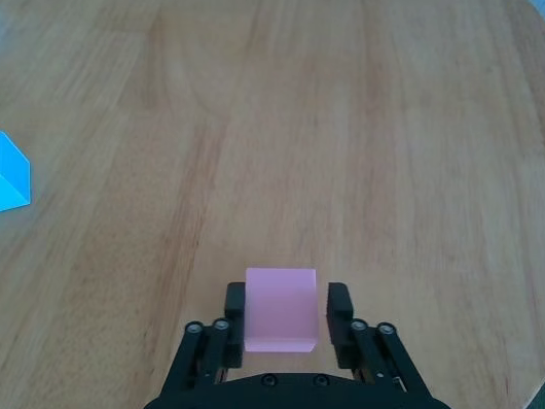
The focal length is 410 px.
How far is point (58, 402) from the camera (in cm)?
17.7
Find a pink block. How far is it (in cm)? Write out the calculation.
Position in the image: (282, 295)
Edges: (281, 269), (281, 351)
Size in pixels = 351 - 269 = 82 px
Physical size ≈ 3.3 cm
Distance from the camera = focal length · physical size / size in pixels = 410 · 3.3 / 82 = 16.5 cm
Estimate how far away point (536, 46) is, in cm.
29.4
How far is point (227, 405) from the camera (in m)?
0.10
